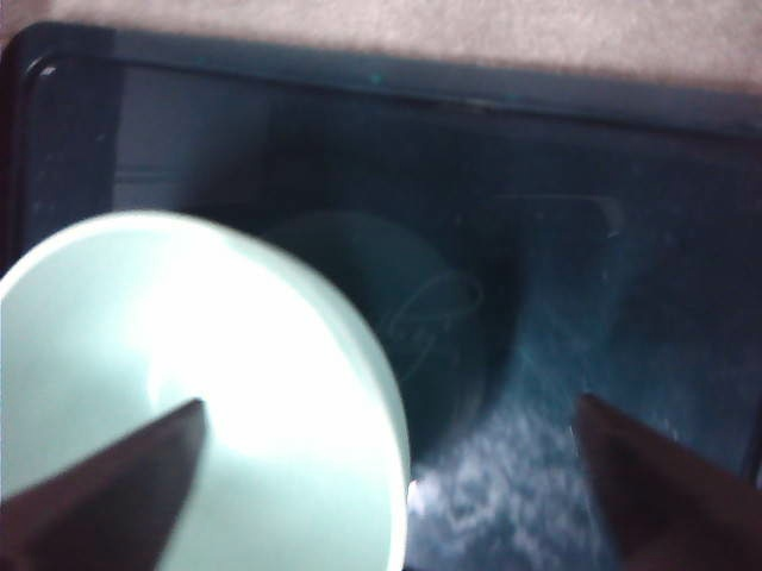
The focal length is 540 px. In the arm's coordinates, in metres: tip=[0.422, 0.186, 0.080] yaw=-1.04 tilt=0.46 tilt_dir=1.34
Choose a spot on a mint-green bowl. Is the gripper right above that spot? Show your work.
Mint-green bowl: pixel (180, 346)
Going straight down, the gripper lands at: (394, 412)
Offset right in the picture ≈ -0.084 m
Offset up in the picture ≈ 0.004 m
Picture right, in the arm's axes = (cos(yaw), sin(yaw)) = (cos(-1.04), sin(-1.04)) = (0.506, -0.862)
Picture up, in the arm's axes = (-sin(yaw), cos(yaw)) = (0.862, 0.506)
Move = offset right × picture right + offset up × picture up = -0.084 × (0.506, -0.862) + 0.004 × (0.862, 0.506) = (-0.039, 0.074) m
Goal = tip + move = (0.422, 0.186) + (-0.039, 0.074) = (0.383, 0.260) m
Length of the move = √((-0.039)² + 0.074²) = 0.084 m
Lined up (within 0.02 m)? 0.084 ≥ 0.02, so no
